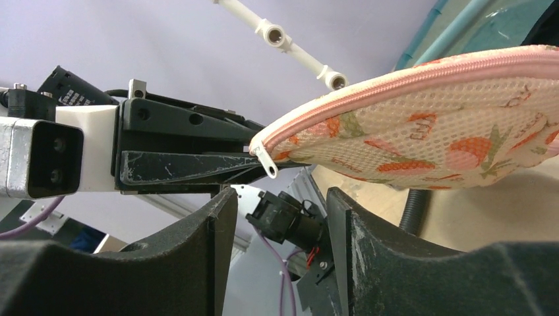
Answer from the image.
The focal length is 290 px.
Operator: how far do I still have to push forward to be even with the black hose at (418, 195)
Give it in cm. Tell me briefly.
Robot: 13.8 cm.
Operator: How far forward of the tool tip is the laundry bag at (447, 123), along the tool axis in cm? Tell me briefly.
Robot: Still 0.9 cm.
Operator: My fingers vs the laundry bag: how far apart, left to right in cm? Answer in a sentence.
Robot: It's 7.2 cm to the right.
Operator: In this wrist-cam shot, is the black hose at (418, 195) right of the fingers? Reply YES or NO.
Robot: YES
